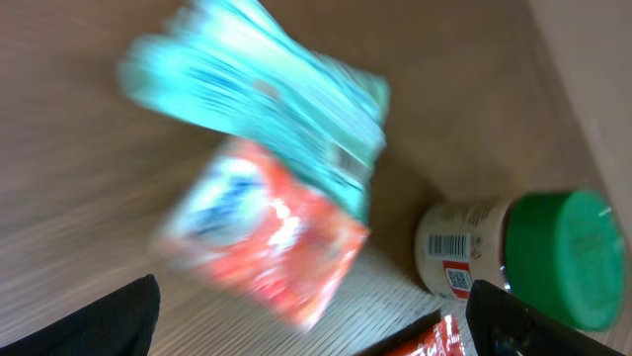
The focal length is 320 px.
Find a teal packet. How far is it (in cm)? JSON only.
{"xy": [222, 73], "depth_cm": 13.5}
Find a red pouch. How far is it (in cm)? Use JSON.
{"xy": [258, 232], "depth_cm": 13.7}
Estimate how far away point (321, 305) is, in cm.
14.2
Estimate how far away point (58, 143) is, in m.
0.13
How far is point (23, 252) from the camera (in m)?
0.12
